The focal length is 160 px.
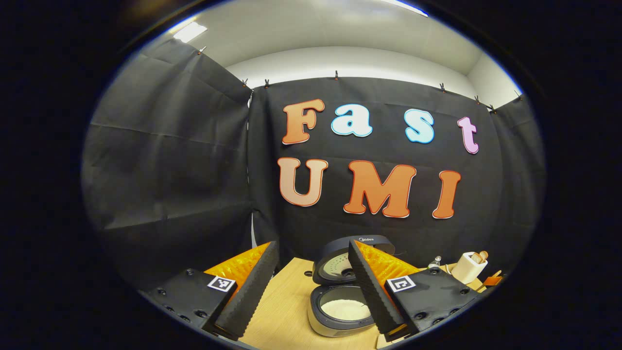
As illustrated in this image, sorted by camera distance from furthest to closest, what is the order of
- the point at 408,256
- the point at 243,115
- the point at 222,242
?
1. the point at 243,115
2. the point at 222,242
3. the point at 408,256

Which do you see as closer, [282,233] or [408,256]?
[408,256]

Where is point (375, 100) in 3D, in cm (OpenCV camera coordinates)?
(39.3, -54.4, 81.0)

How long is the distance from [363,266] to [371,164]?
2.497 ft

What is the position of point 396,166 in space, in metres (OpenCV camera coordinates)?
(0.446, -0.058, 0.745)

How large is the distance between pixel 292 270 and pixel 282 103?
125.8 centimetres

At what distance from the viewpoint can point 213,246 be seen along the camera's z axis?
2.188 feet

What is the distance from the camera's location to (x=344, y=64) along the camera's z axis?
91.0 cm

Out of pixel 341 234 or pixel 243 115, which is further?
pixel 243 115

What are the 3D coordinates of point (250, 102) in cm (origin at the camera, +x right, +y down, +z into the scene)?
(-51.6, -70.2, 108.2)

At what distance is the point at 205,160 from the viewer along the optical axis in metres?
0.71

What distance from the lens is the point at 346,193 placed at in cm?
83.5

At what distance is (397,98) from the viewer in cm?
76.2

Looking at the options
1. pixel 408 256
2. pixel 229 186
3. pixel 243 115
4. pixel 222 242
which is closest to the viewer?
pixel 408 256

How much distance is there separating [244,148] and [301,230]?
0.77 metres

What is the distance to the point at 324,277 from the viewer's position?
35.8cm

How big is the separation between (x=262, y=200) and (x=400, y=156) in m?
0.94

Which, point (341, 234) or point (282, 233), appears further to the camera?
point (282, 233)

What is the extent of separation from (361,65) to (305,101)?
59.3 cm

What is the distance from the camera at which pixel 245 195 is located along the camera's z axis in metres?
1.02

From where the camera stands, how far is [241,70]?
114.4 cm

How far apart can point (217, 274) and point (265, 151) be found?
1.06m

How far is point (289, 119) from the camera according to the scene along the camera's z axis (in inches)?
39.01
